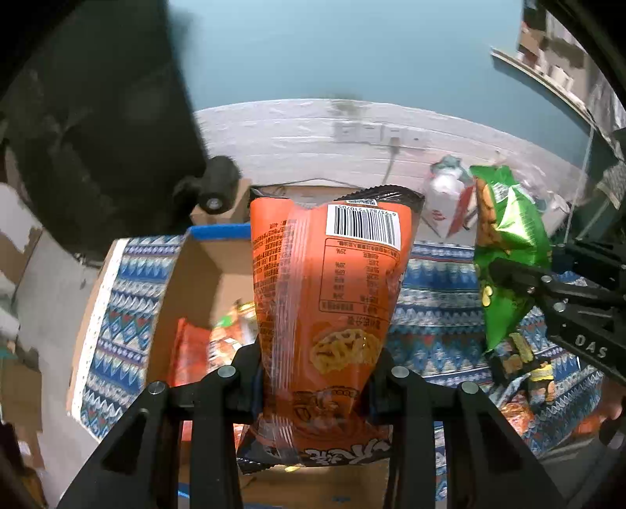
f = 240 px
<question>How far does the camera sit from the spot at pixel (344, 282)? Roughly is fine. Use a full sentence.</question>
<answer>The range from the camera to the spot at pixel (344, 282) is 8 centimeters.</answer>
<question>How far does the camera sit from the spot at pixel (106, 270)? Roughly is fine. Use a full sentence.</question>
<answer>The range from the camera to the spot at pixel (106, 270) is 37 centimeters.</answer>
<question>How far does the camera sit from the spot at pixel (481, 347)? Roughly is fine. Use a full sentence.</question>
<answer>The range from the camera to the spot at pixel (481, 347) is 29 centimeters.</answer>
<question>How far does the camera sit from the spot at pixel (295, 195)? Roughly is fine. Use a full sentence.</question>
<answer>The range from the camera to the spot at pixel (295, 195) is 102 centimeters.</answer>
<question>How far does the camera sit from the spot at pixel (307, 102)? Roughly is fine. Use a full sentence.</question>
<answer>The range from the camera to the spot at pixel (307, 102) is 66 centimeters.</answer>
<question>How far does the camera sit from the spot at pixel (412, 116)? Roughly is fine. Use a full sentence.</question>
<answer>The range from the camera to the spot at pixel (412, 116) is 66 centimeters.</answer>
